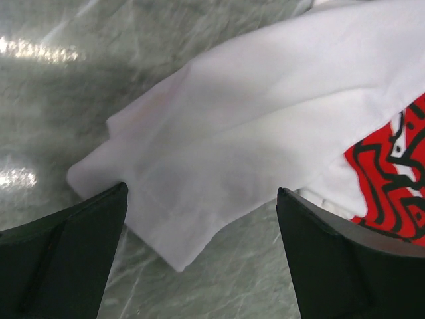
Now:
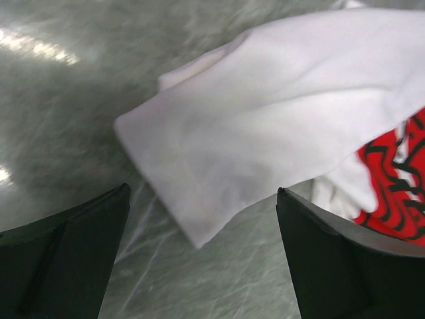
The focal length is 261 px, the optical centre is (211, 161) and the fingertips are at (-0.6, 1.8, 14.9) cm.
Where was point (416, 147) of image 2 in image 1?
[415, 139]
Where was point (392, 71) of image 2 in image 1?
[373, 68]
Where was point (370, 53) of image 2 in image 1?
[344, 54]
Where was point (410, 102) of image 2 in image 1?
[402, 95]
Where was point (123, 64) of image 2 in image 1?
[69, 113]
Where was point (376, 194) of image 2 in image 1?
[365, 198]
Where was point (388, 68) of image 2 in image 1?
[368, 66]
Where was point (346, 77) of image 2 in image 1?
[318, 84]
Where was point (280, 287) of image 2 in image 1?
[276, 293]
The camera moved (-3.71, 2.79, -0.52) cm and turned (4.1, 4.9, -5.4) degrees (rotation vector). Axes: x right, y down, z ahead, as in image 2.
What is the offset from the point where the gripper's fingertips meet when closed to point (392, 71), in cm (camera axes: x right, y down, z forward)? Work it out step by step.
Same point in image 1: (373, 68)
Lens distortion: small
Corrected for the turn = (373, 68) rotated by (-4.1, -4.9, 5.4) degrees = (347, 106)
Disparity in x = 347 − 392 = -45 px
Pixels from centre = 347 − 211 = 136 px
Depth = (focal length × move right − pixels from centre × move ahead) ÷ disparity = (261 × (-3.71) − 136 × (-0.52)) ÷ (-45) = (-968.31 − (-70.72)) ÷ (-45) = -897.59 ÷ (-45) = 19.9 cm
Right of the camera ≈ 14.0 cm
Down from the camera ≈ -6.9 cm
Offset = (right, down, depth) − fingertips = (14.0, -6.9, 19.9) − (-0.6, 1.8, 14.9) = (14.6, -8.7, 5.0) cm
Is that point where the fingertips would close? no
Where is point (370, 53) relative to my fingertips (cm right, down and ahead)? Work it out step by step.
Same point in image 1: (344, 54)
Lens distortion: small
Corrected for the turn = (344, 54) rotated by (-4.1, -4.9, 5.4) degrees = (322, 90)
Disparity in x = 322 − 370 = -48 px
Pixels from centre = 322 − 211 = 111 px
Depth = (focal length × move right − pixels from centre × move ahead) ÷ disparity = (261 × (-3.71) − 111 × (-0.52)) ÷ (-48) = (-968.31 − (-57.72)) ÷ (-48) = -910.59 ÷ (-48) = 19.0 cm
Right of the camera ≈ 11.7 cm
Down from the camera ≈ -8.0 cm
Offset = (right, down, depth) − fingertips = (11.7, -8.0, 19.0) − (-0.6, 1.8, 14.9) = (12.3, -9.8, 4.1) cm
Is that point where the fingertips would close? no
